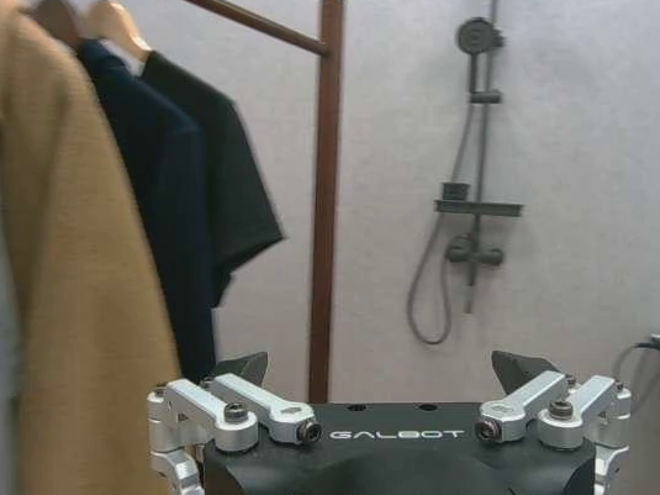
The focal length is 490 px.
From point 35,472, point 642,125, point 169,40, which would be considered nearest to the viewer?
point 35,472

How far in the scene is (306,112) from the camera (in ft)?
6.07

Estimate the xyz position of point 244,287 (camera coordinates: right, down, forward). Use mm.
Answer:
(-342, 161, 1996)

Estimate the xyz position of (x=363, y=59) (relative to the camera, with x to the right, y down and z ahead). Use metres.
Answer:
(0.123, -0.683, 1.771)

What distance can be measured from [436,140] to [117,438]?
1512 millimetres

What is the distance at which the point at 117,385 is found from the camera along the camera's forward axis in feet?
1.30

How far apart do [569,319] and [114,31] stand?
1.55 m

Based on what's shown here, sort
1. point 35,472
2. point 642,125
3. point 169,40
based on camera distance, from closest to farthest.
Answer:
point 35,472
point 642,125
point 169,40

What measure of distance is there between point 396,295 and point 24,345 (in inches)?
59.30

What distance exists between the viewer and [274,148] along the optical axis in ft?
6.29

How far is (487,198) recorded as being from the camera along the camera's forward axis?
166.2cm

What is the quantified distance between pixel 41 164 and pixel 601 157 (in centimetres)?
161.4

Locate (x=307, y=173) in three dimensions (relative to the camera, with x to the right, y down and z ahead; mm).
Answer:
(-82, -281, 1865)

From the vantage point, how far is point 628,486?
154.1 cm

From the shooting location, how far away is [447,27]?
1662mm

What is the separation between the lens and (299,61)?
185.0 cm

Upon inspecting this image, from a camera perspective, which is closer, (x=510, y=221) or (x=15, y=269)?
(x=15, y=269)

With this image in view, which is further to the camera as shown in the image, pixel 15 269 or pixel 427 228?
pixel 427 228

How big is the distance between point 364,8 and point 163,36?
2.833 feet

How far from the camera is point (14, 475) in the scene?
34.3cm

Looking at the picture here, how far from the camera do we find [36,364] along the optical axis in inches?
14.25

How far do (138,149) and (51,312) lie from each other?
194mm

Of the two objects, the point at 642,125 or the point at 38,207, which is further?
the point at 642,125
